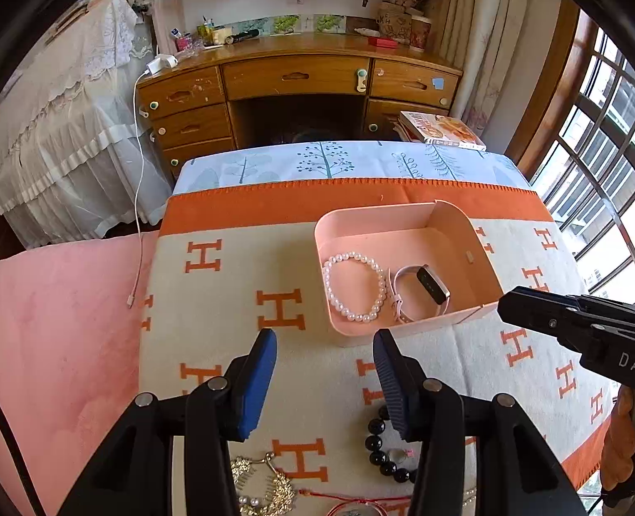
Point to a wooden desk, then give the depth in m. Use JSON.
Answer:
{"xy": [298, 78], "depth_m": 0.708}

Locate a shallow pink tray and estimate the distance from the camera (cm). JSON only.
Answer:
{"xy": [335, 230], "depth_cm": 28.0}

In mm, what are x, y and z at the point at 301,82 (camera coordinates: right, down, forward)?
(-55, -597, 721)

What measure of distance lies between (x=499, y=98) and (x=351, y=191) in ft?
2.829

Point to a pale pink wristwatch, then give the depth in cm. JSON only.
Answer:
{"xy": [422, 289], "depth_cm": 25.7}

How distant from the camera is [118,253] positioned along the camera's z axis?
441 mm

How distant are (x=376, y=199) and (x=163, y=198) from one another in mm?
1136

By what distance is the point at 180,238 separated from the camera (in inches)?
11.66

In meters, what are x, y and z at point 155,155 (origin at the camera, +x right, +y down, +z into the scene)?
(-0.739, -0.476, 0.933)

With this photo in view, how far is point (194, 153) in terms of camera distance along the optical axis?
3.033 feet

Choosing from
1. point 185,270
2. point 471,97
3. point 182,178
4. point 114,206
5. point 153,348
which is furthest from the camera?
point 114,206

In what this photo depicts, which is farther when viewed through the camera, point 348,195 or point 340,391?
point 348,195

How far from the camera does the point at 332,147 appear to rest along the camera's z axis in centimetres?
39.7

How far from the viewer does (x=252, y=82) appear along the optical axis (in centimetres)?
70.3

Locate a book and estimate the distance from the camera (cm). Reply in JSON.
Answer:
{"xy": [443, 130], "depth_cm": 63.9}

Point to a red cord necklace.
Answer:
(356, 509)

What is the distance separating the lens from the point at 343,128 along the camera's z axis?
112.8 centimetres

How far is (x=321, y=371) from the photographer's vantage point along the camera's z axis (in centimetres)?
21.7

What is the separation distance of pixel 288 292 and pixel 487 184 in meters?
0.378

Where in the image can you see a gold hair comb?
(264, 489)

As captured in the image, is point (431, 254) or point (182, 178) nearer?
point (431, 254)

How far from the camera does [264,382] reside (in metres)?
0.090

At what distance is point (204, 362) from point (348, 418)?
146 mm
